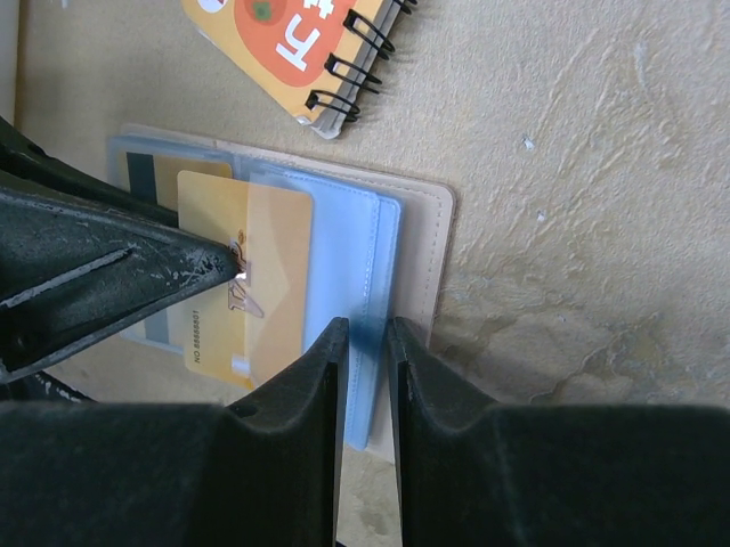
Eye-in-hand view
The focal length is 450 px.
Prompt: Measure how far point [684, 422] and point [415, 377] are from each other. (Unit: mm) Number only.
Response: 62

Prompt: Please compute the straight-line distance between point [234, 228] and point [477, 111]. (Unit: mm) Number only.
Response: 92

Prompt: From point [577, 377], how far is point [578, 228]? (Unit: mm) Number only.
Response: 43

Prompt: What's the distance from my viewpoint to point [577, 377]? (Unit: mm) Number only.
Response: 128

Prompt: Give the depth of point [477, 111] relative to the camera. (Unit: mm) Number only.
Response: 124

Prompt: Guess how far point [415, 377] is from the lens. (Unit: mm) Number only.
Response: 93

Prompt: What's the camera depth reading for point [98, 119]? (Unit: mm) Number only.
Response: 214

